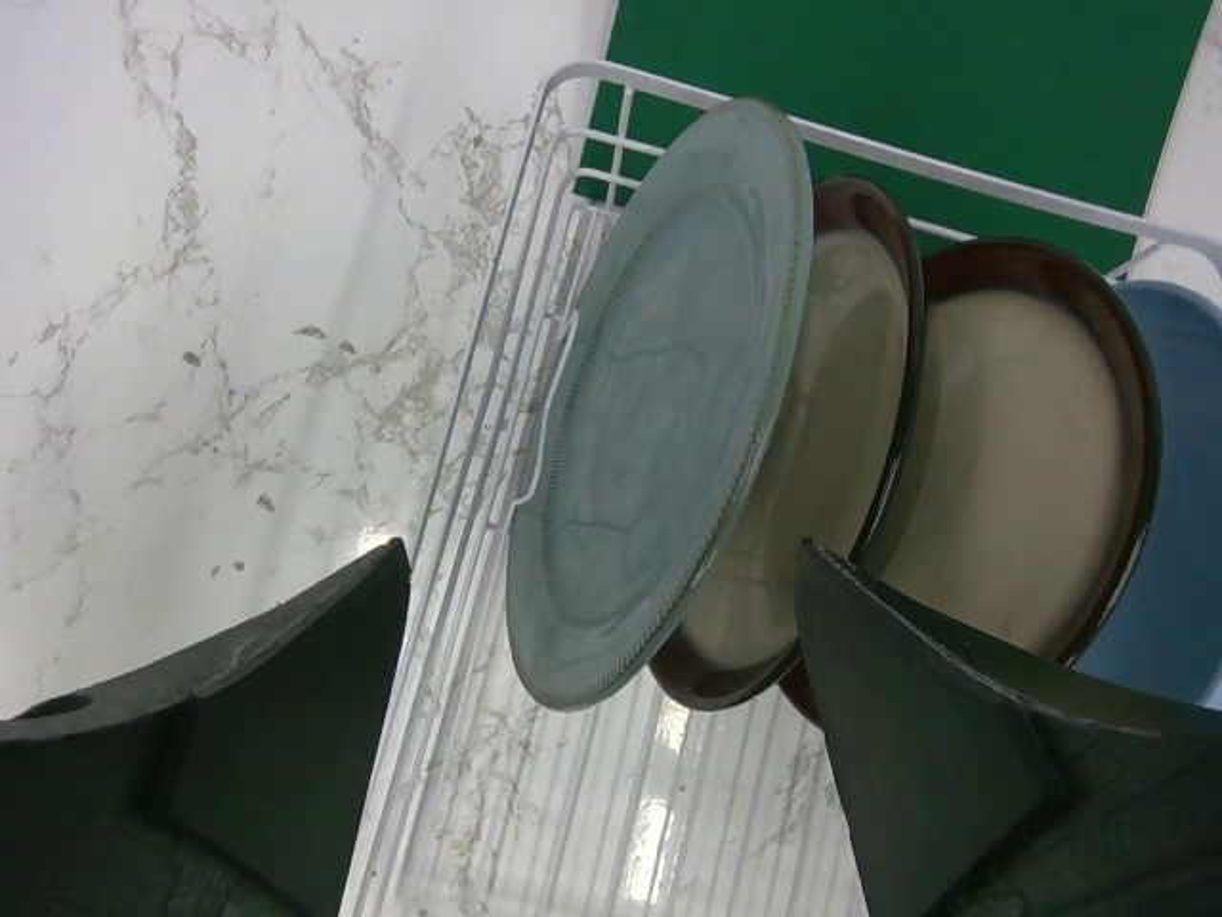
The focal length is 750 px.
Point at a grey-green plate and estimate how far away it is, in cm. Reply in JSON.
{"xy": [652, 440], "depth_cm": 25.7}
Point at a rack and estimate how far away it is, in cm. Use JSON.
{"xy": [642, 807], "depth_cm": 37.4}
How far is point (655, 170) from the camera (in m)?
0.315
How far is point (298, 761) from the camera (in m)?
0.096
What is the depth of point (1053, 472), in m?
0.254
